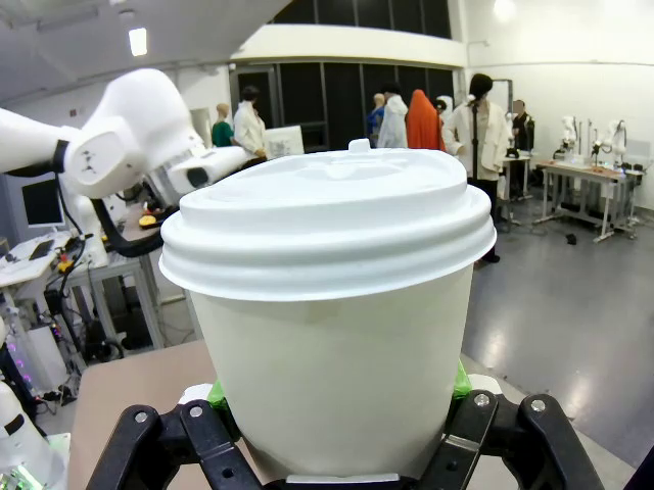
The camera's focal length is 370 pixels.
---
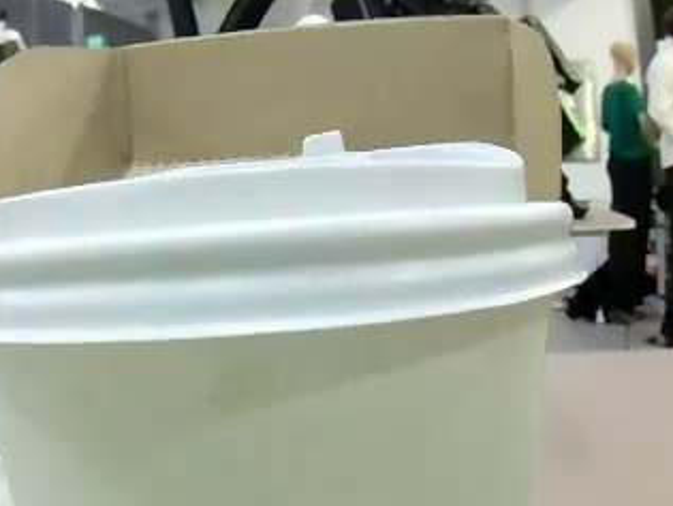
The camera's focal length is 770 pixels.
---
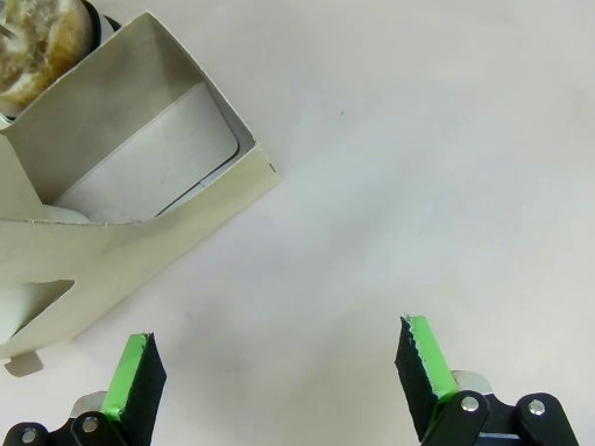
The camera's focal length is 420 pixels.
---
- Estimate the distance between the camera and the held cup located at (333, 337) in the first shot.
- Approximately 7 cm.
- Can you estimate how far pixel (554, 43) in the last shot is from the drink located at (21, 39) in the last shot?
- roughly 33 cm
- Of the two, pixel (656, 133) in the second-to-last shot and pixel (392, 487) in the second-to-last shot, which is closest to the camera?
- It looks like pixel (392, 487) in the second-to-last shot is nearer.
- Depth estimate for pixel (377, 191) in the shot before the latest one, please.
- I'd estimate 7 cm.
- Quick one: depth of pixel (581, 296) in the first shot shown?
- Around 255 cm.
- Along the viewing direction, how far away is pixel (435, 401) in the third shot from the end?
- Roughly 9 cm.
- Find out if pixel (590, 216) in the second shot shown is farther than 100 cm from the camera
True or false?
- True
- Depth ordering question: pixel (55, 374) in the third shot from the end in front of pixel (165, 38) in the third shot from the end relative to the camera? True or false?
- True
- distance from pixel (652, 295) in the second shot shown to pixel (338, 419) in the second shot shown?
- Estimated: 466 cm.
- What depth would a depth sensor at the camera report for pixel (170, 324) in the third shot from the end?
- Roughly 272 cm from the viewpoint.
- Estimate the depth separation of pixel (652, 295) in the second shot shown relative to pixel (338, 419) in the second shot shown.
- I'd say 426 cm.
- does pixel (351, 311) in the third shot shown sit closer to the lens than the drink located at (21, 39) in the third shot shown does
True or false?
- False
